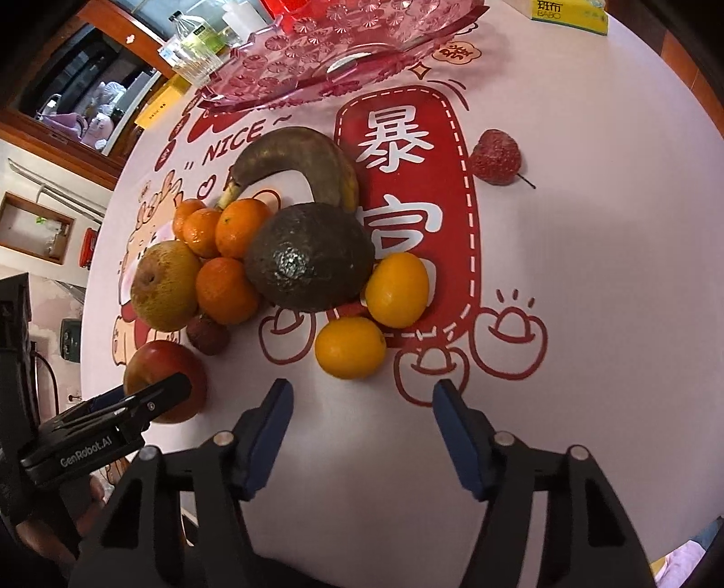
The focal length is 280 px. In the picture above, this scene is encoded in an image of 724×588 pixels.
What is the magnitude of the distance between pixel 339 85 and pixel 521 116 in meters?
0.129

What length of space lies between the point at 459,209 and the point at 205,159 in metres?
0.287

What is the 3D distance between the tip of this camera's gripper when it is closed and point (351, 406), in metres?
0.027

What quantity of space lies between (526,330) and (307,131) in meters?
0.183

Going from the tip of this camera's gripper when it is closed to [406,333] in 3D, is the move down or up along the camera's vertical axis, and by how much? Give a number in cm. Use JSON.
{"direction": "up", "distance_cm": 2.5}

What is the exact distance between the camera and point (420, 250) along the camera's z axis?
0.489ft

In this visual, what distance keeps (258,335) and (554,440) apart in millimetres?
192

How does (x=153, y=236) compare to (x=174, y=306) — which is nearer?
(x=174, y=306)

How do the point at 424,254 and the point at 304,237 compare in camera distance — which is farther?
the point at 424,254

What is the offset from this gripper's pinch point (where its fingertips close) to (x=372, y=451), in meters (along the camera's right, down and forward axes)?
(0.004, 0.041, 0.011)

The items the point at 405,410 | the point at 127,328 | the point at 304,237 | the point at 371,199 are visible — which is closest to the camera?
the point at 304,237

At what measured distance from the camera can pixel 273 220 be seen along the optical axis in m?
0.127

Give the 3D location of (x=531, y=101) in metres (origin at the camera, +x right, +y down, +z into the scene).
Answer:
(0.129, -0.161, 0.135)

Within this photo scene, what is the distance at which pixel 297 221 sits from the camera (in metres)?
0.119

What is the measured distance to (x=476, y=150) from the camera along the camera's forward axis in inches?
4.95

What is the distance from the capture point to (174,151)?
11.66 inches

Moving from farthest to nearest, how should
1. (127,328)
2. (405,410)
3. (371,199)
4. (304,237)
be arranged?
(127,328) → (371,199) → (405,410) → (304,237)

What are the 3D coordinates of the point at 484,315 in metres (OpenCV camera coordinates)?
(0.062, 0.002, 0.132)

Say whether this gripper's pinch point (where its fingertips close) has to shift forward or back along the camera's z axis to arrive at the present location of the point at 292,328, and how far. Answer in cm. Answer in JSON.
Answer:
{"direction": "forward", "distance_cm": 4.0}

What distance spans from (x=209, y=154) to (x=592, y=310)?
0.377 metres

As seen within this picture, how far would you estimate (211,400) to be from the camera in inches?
7.31

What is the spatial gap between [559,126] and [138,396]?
0.323 meters

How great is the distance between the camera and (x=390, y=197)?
0.160m

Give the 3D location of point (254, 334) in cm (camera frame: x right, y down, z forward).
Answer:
(-7.4, 1.5, 17.8)

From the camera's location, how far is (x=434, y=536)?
0.119 metres

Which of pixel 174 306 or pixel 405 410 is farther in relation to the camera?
pixel 174 306

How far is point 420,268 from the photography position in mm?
126
